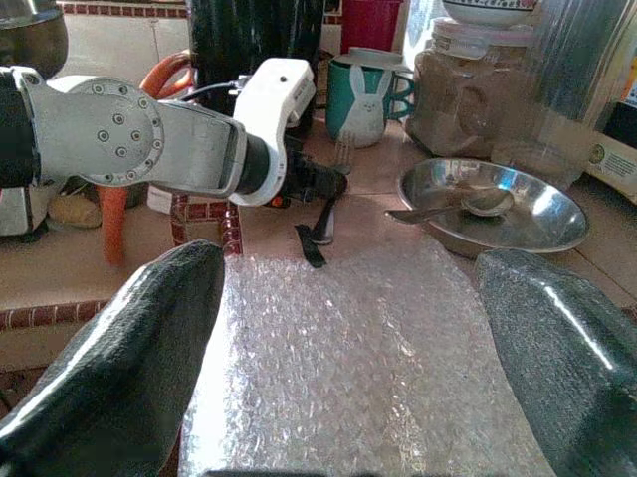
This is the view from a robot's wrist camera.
* **estimated depth of the green-and-white mug @ x=360, y=97:** 19 inches
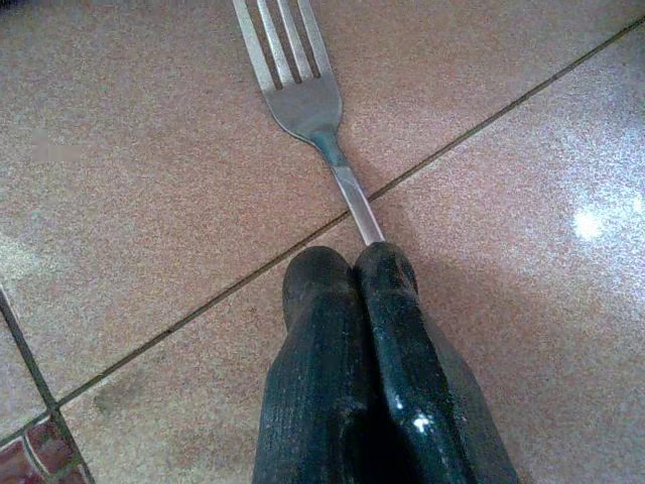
* **estimated depth of the steel fork @ x=300, y=90:** 5 inches
